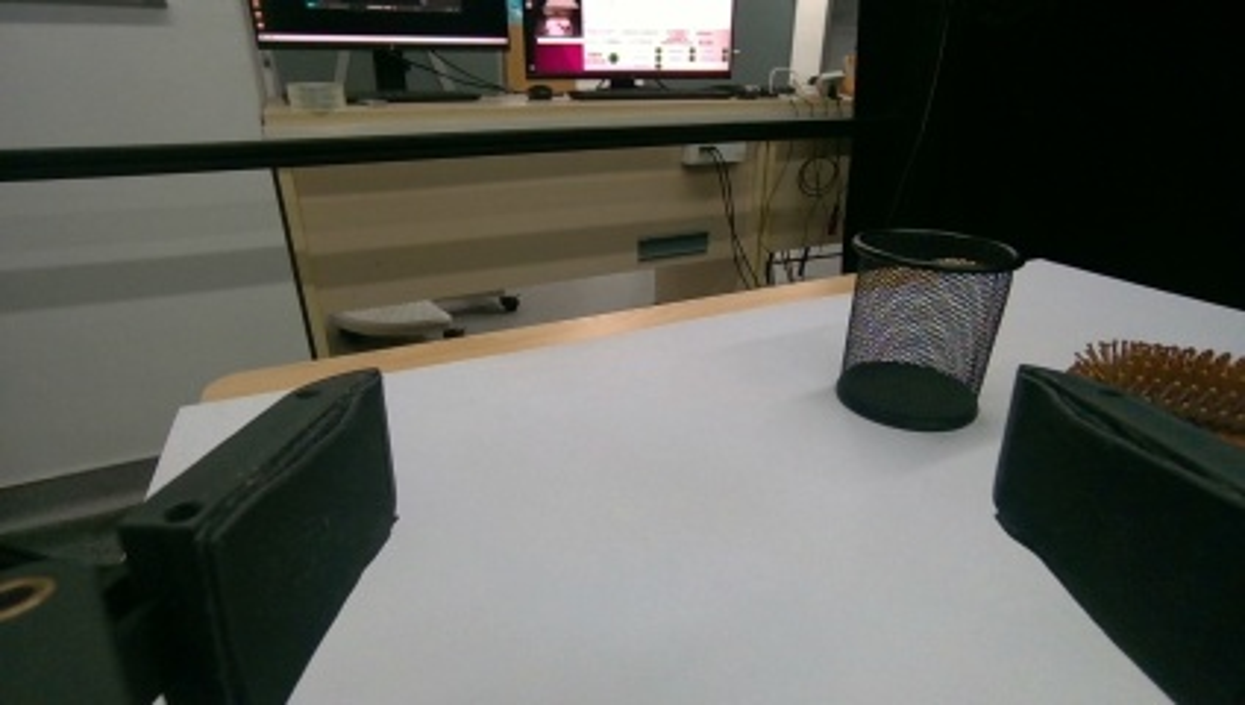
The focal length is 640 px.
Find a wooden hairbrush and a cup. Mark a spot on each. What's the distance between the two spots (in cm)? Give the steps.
Wooden hairbrush: at (1190, 380), depth ≈ 36.2 cm
Cup: at (932, 271), depth ≈ 33.0 cm
Difference in the image plane ≈ 17.4 cm
Depth difference = 36.2 - 33.0 = 3.2 cm
Total distance = sqrt(difference in the image plane^2 + depth difference^2) = sqrt(17.4^2 + 3.2^2) = 17.7 cm
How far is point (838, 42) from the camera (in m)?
4.781
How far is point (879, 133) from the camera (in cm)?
145.9
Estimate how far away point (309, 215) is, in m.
1.310
